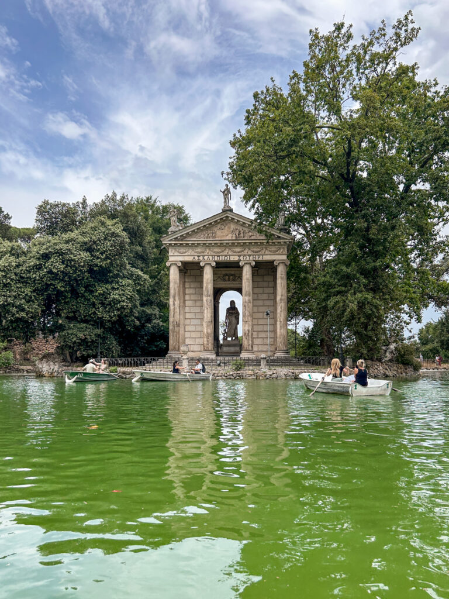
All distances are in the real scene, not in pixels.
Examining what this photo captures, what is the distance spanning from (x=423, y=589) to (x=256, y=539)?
1422 mm

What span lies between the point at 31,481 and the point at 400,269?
31310mm

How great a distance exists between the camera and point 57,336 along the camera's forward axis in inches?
1719

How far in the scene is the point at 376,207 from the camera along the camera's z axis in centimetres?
3328

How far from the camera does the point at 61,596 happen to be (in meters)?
3.51

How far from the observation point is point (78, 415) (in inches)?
547

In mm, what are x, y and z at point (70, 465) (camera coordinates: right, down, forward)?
(-2266, 2446, 7418)

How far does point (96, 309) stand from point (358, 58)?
28.2m

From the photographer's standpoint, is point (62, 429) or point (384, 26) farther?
point (384, 26)

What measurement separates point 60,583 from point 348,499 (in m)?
3.25

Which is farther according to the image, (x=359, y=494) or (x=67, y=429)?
(x=67, y=429)

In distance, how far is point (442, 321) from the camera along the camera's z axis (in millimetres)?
63594

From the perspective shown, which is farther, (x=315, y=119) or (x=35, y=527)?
(x=315, y=119)

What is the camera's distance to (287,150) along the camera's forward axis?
31.3 metres

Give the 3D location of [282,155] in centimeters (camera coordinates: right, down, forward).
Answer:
(369, -913, 3197)

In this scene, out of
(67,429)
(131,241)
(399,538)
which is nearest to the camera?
(399,538)

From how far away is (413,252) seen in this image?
35.0 meters

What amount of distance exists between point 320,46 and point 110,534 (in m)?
34.6

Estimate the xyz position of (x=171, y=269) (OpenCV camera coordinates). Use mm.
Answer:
(-4826, -2663, 45500)

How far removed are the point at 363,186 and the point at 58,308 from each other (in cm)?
2732

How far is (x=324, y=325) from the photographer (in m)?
37.5

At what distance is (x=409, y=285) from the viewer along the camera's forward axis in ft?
116

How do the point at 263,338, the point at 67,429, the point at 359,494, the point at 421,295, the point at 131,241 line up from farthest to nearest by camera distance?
the point at 131,241 → the point at 263,338 → the point at 421,295 → the point at 67,429 → the point at 359,494
